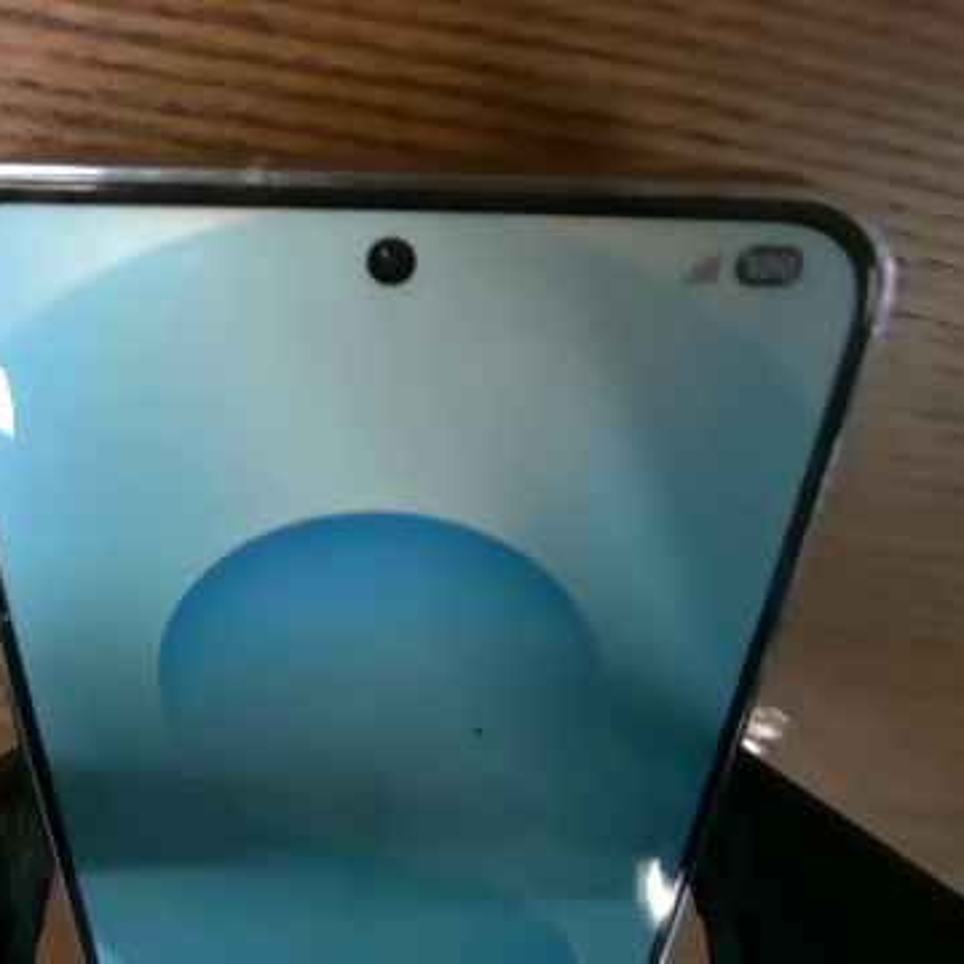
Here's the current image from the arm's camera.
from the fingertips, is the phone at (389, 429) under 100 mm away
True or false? True.
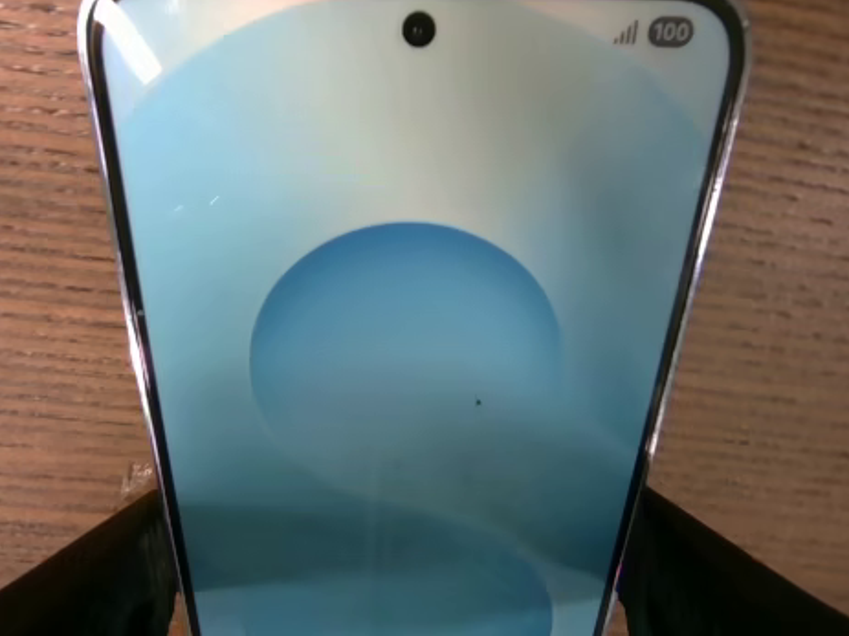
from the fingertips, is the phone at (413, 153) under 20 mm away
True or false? False.
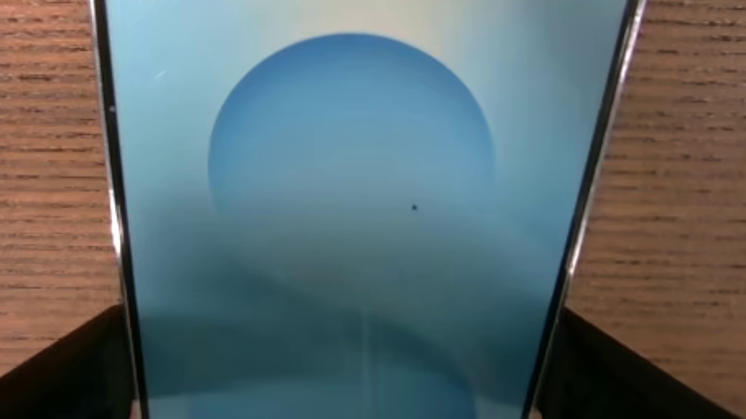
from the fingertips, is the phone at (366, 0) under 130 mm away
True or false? True.
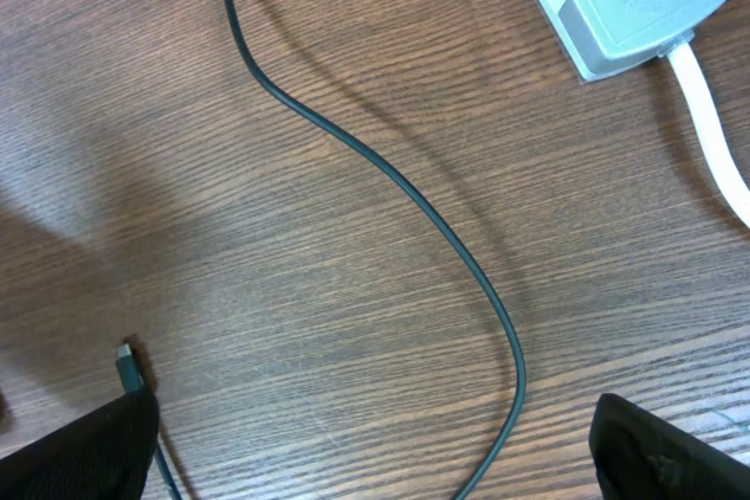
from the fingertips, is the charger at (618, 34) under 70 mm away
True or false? False.
